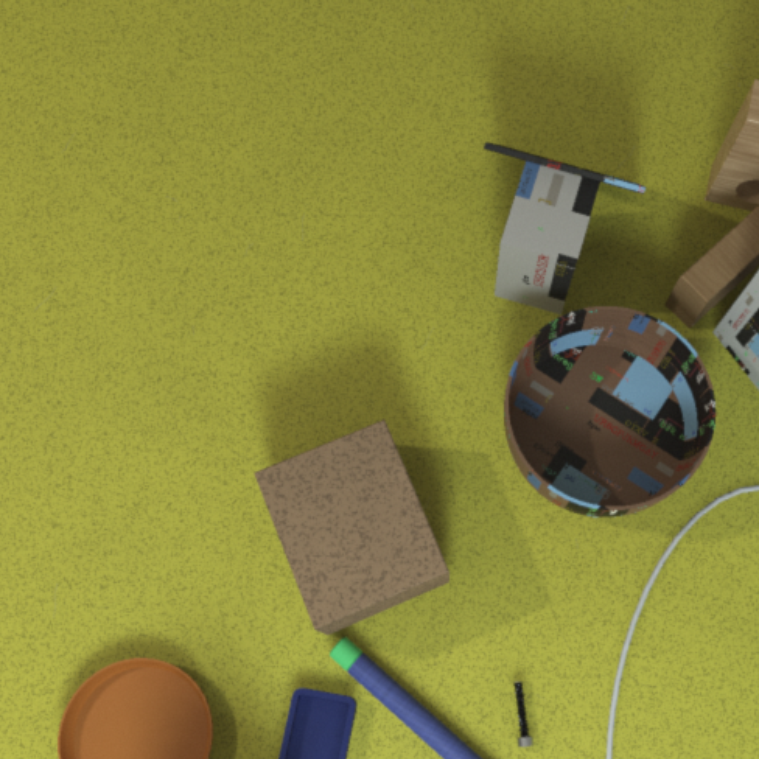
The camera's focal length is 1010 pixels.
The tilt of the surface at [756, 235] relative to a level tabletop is 0°.
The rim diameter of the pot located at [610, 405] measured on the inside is 11.7 centimeters.
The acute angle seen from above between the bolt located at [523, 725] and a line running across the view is 85°.
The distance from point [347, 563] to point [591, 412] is 18.2 centimeters.
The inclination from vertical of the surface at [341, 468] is 90°.
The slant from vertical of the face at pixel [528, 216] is 90°.
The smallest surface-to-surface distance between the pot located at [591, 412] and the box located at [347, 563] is 6.1 centimeters.
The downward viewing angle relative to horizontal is 73°.
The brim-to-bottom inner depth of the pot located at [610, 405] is 5.0 centimeters.
